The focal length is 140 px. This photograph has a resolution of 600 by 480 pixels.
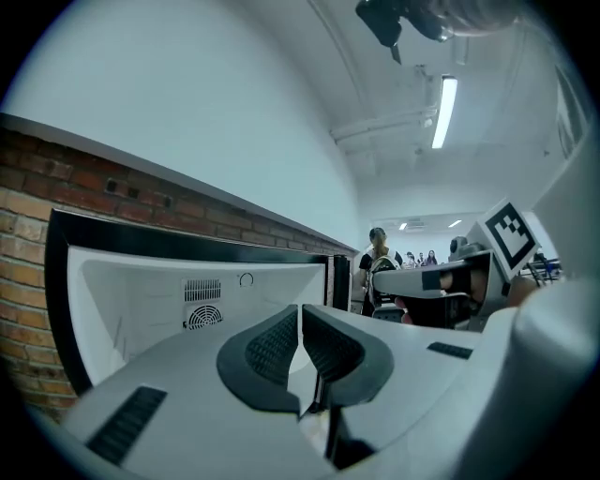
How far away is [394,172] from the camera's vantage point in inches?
99.13

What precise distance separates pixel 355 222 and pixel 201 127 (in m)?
2.372

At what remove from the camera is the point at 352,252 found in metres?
2.496

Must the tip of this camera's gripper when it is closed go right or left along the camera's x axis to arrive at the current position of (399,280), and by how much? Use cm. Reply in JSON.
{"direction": "right", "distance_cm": 9.6}

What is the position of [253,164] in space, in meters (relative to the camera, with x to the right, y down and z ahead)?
(-0.188, -0.298, 0.524)

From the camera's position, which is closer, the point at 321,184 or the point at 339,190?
the point at 321,184

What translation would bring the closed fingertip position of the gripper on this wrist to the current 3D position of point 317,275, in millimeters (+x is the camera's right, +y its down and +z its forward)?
(33, 34, 211)

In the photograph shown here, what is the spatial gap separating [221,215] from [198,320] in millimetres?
411

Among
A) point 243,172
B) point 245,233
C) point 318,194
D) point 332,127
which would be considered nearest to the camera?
point 243,172

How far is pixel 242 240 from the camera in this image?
0.621 meters

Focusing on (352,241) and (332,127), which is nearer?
(332,127)

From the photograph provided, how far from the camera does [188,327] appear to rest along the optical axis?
228 mm

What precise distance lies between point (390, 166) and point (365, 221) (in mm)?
1335

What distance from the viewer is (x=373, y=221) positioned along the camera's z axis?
2.856 m

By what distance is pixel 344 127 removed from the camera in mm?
1414

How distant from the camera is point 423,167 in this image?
2194mm

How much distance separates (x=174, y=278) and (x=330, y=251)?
1.503 meters

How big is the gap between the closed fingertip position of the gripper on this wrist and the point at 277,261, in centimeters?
9.3

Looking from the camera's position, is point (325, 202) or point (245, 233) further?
point (325, 202)

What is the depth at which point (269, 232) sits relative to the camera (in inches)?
30.62

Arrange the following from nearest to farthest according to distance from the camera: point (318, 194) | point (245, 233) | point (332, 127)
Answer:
point (245, 233) < point (318, 194) < point (332, 127)

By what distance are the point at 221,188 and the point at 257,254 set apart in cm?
36.2

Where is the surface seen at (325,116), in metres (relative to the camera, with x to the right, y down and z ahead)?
(0.317, -1.481, 1.406)

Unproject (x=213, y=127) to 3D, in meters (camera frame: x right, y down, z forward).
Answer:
(-0.291, -0.370, 0.361)

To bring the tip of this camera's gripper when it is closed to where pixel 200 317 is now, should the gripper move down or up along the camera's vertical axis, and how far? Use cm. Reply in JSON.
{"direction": "down", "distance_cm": 12.3}

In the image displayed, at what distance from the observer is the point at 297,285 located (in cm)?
34.0

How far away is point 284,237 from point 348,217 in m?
1.280
